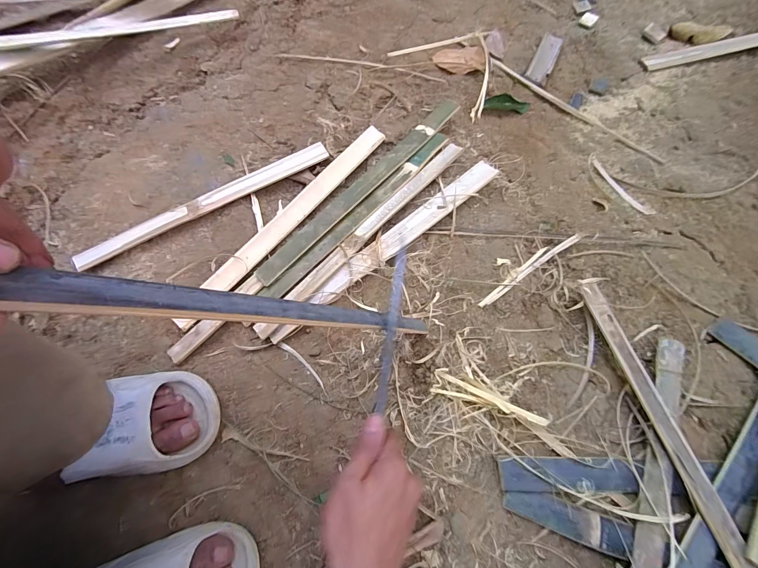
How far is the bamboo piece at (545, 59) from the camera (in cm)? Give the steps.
Endpoints: (556, 36), (532, 82)
Real size ≈ 9.1 cm
Size in pixels = √((556 - 532)² + (82 - 36)²) = 52 px
Focal length ≈ 340 px
Depth = focal length · real size / size in pixels = 340 · 9.1 / 52 = 59.5 cm
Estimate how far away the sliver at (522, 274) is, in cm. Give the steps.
Endpoints: (477, 305), (576, 234)
Real size ≈ 16.9 cm
Size in pixels = √((576 - 477)² + (305 - 234)²) = 122 px
Depth = focal length · real size / size in pixels = 340 · 16.9 / 122 = 47.1 cm
